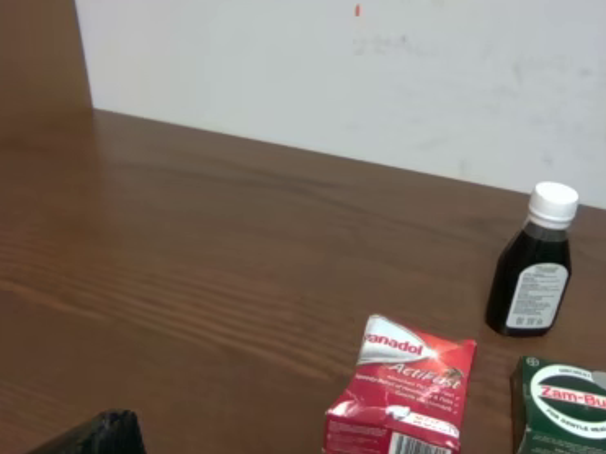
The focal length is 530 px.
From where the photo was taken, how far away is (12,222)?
0.496 meters

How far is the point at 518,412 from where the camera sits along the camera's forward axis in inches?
11.27

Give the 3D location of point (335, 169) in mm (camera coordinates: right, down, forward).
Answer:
(40, -67, 620)

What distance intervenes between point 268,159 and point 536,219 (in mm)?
372

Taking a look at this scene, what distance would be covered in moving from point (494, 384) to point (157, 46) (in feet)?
1.842

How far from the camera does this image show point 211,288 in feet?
1.361

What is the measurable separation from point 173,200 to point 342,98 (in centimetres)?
22.1

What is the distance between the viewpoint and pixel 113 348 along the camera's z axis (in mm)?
357

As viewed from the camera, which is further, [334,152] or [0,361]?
[334,152]

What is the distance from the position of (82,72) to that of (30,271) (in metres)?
0.389

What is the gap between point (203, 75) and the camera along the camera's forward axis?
67.3cm

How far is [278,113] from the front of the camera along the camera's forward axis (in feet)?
2.155

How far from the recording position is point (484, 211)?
54.0 cm

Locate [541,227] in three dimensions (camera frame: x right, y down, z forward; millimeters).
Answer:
(153, 0, 324)

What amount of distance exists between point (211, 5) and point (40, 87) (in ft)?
0.754

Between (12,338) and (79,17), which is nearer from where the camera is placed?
(12,338)

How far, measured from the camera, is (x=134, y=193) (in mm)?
549

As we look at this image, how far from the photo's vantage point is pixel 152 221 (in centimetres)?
50.4

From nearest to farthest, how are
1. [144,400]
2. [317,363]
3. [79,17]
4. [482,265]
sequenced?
[144,400] → [317,363] → [482,265] → [79,17]

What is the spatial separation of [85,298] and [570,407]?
0.333 metres

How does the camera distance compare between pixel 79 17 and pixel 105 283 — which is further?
pixel 79 17

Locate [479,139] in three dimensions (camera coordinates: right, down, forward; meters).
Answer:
(0.196, -0.097, 0.571)

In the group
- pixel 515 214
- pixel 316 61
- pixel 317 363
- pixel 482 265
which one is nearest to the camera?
pixel 317 363
